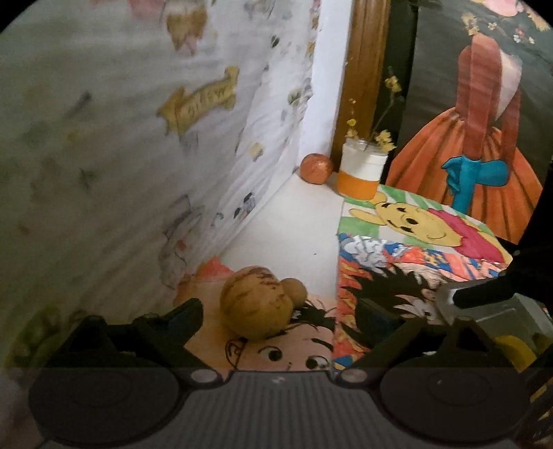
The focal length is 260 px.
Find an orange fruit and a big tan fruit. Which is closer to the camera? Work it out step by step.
Orange fruit: pixel (315, 168), depth ~ 46.5 cm
Big tan fruit: pixel (256, 302), depth ~ 16.0 cm
Comparison: 16.0 < 46.5
Answer: big tan fruit
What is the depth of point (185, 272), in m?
0.163
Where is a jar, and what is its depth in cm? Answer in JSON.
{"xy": [361, 173], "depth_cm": 42.0}
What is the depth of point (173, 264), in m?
0.143
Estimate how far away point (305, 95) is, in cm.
33.1
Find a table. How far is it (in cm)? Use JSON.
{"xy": [294, 225], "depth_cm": 34.2}
